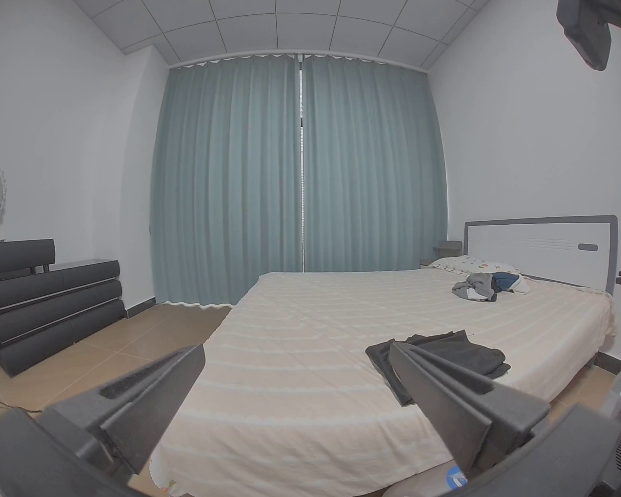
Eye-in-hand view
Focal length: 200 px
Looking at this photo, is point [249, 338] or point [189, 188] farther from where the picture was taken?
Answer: Point [189, 188].
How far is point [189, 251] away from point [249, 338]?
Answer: ~1.68 m.
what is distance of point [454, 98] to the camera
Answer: ~1.67 m.
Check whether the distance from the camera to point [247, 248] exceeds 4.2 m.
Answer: No.
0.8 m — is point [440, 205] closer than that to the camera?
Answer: No.
